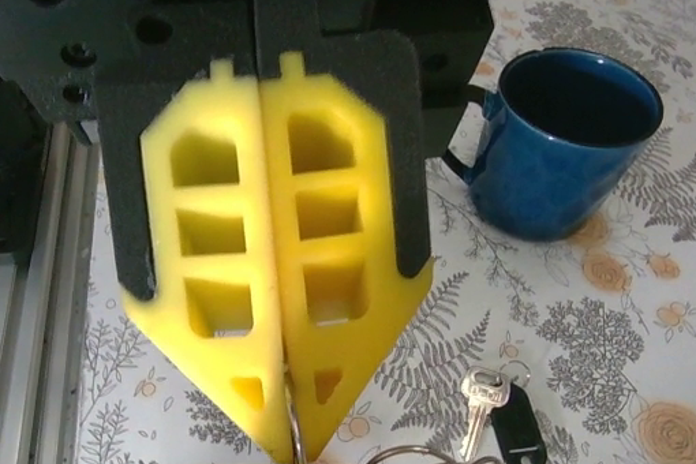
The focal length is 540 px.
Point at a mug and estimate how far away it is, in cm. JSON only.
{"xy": [569, 127], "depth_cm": 34.3}
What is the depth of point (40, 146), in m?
0.38
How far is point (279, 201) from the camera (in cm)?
8.3
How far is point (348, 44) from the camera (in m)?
0.08
